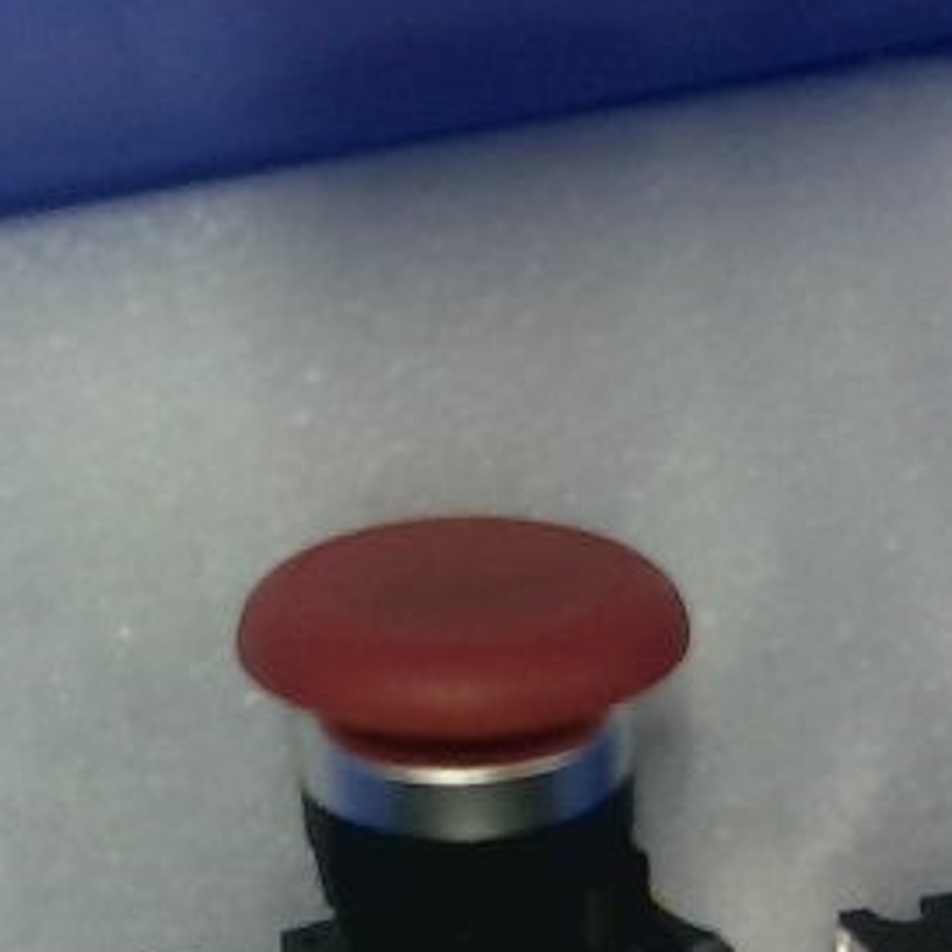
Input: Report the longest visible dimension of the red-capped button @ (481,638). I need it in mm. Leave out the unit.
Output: 39
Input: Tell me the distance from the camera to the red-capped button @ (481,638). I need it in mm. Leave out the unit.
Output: 135
